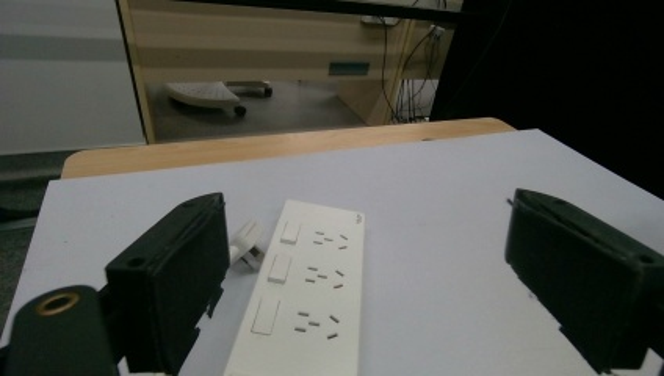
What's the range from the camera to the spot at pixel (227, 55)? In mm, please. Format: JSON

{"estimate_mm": 1378}

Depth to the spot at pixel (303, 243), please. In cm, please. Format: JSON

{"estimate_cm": 31}

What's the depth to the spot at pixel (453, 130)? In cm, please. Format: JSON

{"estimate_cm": 67}

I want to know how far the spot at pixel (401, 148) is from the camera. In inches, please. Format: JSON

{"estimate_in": 21}

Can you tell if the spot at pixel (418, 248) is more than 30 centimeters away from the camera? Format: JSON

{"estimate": true}

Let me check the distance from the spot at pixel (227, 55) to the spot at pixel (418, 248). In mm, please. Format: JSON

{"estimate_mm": 1289}

